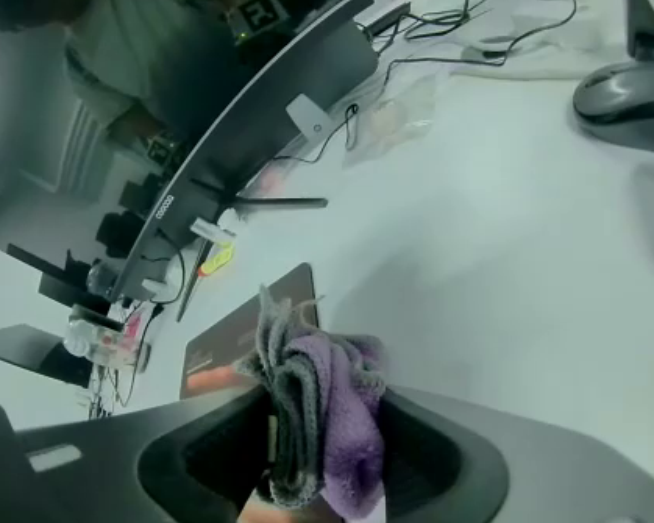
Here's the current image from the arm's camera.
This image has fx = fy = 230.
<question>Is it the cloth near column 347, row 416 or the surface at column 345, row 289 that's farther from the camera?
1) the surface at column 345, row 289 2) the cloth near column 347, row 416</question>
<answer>1</answer>
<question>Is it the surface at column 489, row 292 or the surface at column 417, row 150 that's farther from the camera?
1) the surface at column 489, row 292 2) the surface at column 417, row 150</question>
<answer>2</answer>
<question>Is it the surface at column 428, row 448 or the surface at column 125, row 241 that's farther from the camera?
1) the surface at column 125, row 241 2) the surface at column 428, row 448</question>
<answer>1</answer>
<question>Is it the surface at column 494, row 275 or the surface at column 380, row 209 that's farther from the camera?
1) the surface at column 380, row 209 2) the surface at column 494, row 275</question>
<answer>1</answer>
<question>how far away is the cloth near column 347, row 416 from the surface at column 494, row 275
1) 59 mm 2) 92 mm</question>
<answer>2</answer>
